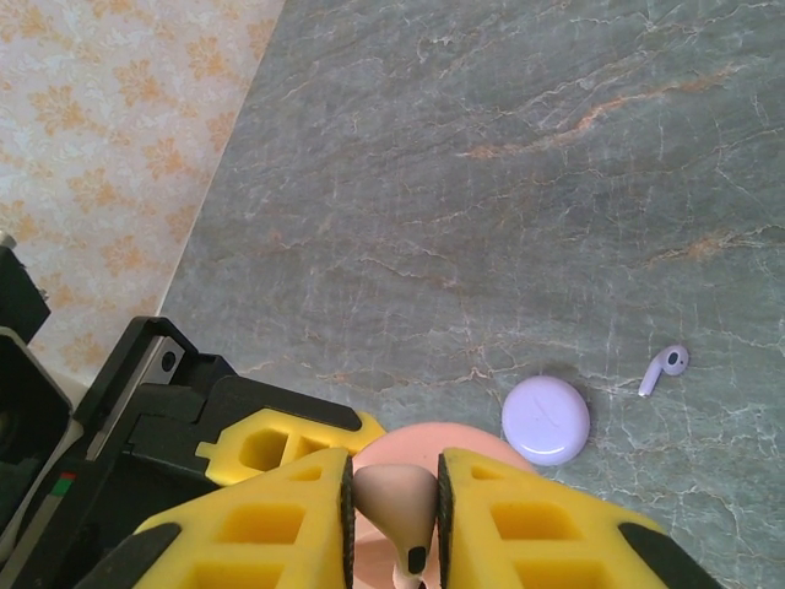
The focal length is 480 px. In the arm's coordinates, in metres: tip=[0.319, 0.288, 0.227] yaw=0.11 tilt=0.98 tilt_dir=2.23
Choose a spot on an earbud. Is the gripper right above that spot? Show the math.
Earbud: pixel (671, 361)
Where the gripper would land: (399, 470)
Offset right in the image ≈ 0.023 m
Offset up in the image ≈ 0.049 m
Image right, in the arm's axes = (cos(yaw), sin(yaw)) = (cos(0.11), sin(0.11)) = (0.994, 0.110)
Image up, in the arm's axes = (-sin(yaw), cos(yaw)) = (-0.110, 0.994)
Move = offset right × image right + offset up × image up = 0.023 × (0.994, 0.110) + 0.049 × (-0.110, 0.994) = (0.017, 0.051) m
Goal = tip + move = (0.319, 0.288) + (0.017, 0.051) = (0.336, 0.339) m
Length of the move = √(0.017² + 0.051²) = 0.054 m
Lined up (within 0.02 m)? 0.054 ≥ 0.02, so no
